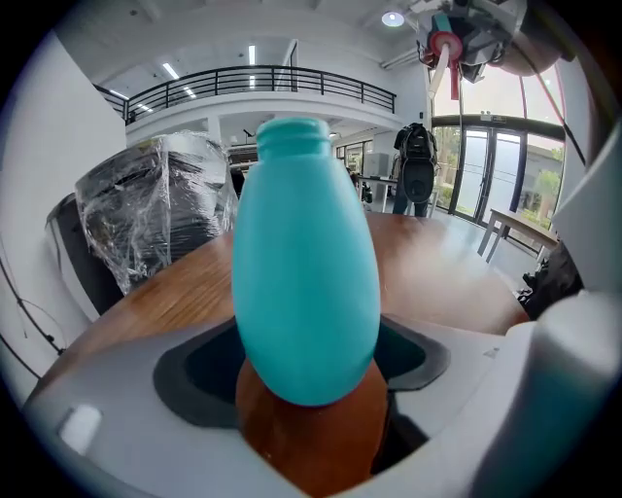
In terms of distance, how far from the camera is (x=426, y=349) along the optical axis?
1.81 inches

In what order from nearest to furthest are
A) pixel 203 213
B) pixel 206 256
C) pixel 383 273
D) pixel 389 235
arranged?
pixel 383 273 < pixel 206 256 < pixel 389 235 < pixel 203 213

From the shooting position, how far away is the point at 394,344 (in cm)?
6.7

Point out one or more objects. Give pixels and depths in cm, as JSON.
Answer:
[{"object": "bottle", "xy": [306, 263], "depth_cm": 6.1}]

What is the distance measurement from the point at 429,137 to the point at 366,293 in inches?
70.16

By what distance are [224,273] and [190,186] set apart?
0.336 metres

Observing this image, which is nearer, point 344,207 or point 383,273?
point 344,207

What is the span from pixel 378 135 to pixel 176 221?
572.3 cm

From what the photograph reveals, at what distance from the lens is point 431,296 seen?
0.489 ft

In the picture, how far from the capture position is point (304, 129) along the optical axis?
67mm

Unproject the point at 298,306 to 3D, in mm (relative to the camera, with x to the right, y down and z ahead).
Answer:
(-5, 27, 60)

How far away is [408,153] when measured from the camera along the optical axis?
1187 millimetres

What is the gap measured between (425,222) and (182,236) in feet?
2.464

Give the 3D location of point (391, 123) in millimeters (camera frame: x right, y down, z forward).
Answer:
(2409, -3606, 3288)

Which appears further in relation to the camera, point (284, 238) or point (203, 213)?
point (203, 213)

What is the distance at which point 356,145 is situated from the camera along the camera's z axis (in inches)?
174.03

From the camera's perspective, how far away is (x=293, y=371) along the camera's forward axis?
0.064 metres

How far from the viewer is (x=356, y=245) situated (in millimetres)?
66
